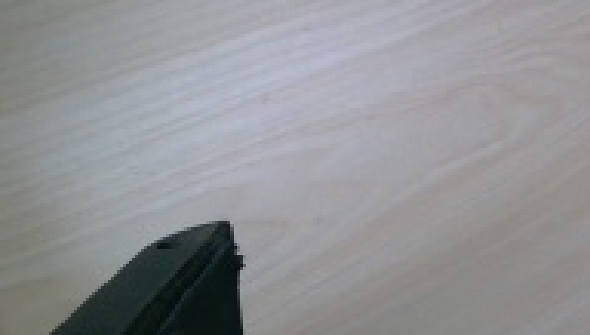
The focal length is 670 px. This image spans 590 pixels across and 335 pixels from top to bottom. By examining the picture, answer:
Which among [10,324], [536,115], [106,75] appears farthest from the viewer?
[536,115]

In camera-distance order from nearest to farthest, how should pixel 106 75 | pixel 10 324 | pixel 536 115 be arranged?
pixel 10 324 → pixel 106 75 → pixel 536 115

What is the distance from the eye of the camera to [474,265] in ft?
0.952

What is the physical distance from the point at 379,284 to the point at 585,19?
0.552ft

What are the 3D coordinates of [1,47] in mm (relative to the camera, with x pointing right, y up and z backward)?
(-107, 44, -278)

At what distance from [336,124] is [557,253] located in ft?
0.394

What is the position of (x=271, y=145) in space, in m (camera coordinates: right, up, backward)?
(-0.008, 0.009, -0.287)

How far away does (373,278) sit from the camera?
0.929 feet

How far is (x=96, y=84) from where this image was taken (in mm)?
281

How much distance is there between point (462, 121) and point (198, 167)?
0.118 meters

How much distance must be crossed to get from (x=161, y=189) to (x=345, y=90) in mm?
87

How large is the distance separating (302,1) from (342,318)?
5.39 inches

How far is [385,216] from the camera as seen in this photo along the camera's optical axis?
28.8cm

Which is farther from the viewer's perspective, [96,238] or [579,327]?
[579,327]

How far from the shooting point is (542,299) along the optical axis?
0.292 metres

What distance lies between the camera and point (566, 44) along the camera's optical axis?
1.032 ft

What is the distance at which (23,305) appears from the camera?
0.865 feet

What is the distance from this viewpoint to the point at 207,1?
0.960 ft

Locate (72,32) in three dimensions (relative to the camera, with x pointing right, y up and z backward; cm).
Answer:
(-8.4, 5.2, -28.3)

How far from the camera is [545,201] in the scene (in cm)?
30.0

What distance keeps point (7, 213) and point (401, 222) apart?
0.152 m

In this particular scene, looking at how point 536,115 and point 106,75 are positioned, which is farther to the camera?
point 536,115
